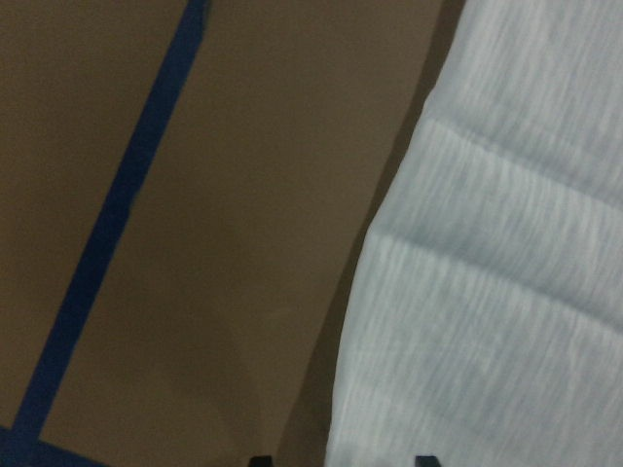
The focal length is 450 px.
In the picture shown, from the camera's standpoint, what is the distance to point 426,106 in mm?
164

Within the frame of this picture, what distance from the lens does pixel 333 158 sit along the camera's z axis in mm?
164

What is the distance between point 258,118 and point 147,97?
3.9cm

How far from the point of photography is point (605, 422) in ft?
0.547

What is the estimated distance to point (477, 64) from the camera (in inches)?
6.56

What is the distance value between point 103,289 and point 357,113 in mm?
110

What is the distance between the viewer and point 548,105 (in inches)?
6.63

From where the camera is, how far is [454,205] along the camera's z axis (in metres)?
0.164

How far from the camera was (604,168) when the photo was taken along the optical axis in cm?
16.9

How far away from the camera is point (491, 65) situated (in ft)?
0.548

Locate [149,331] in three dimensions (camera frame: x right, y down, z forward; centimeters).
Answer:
(-5.7, 3.4, 15.9)

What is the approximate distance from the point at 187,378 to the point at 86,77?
0.366ft

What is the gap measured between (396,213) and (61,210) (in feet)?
0.385

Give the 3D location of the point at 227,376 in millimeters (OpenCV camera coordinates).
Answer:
(-30, 50, 161)

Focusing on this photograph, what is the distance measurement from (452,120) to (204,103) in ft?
0.294

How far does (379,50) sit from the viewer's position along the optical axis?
165mm

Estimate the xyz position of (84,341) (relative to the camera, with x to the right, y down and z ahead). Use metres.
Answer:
(-0.080, 0.037, 0.158)

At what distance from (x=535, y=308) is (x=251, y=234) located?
0.107 m
